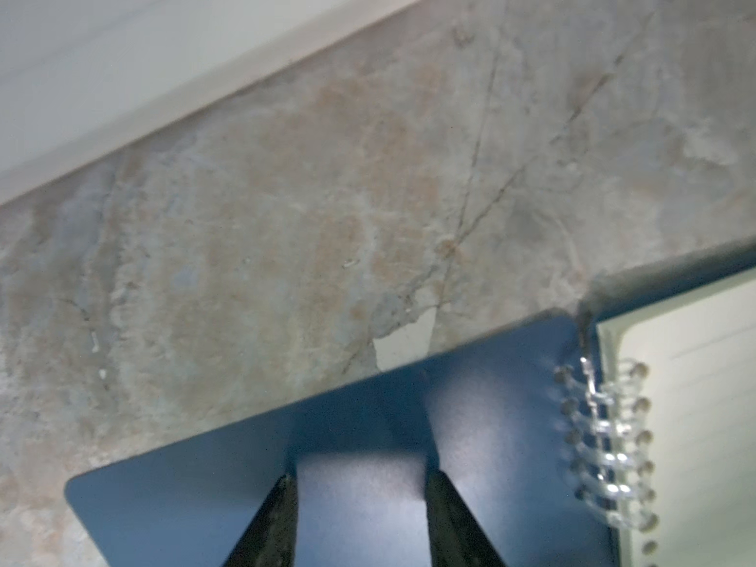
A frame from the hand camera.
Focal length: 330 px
The spiral binding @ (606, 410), left or right of the fingertips, and how much? Use cm. Tell me briefly.
=> 7.1 cm right, approximately.
Operator question: how far should I jog the arm left/right and up/down to center on the notebook @ (629, 443)? Use cm. Tell me briefly.
=> Slide 8.1 cm right and 0.7 cm up.
What's the left-right separation from the fingertips to the lined page? Use cm. Tell me briefly.
=> Roughly 10.4 cm right for the lined page.
